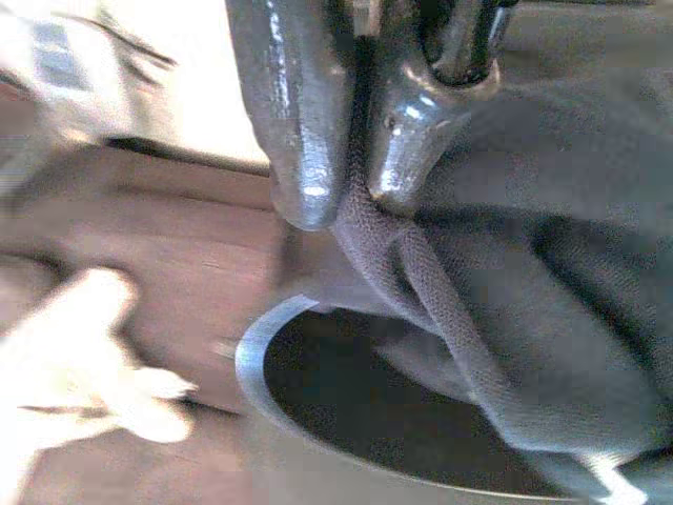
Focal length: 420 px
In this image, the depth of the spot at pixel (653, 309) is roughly 4.2 in.
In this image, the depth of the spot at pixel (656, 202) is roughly 4.1 in.
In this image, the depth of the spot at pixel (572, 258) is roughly 4.3 in.
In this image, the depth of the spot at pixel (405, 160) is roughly 2.6 in.
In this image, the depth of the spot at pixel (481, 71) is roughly 2.3 in.
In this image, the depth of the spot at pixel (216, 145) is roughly 39.3 in.
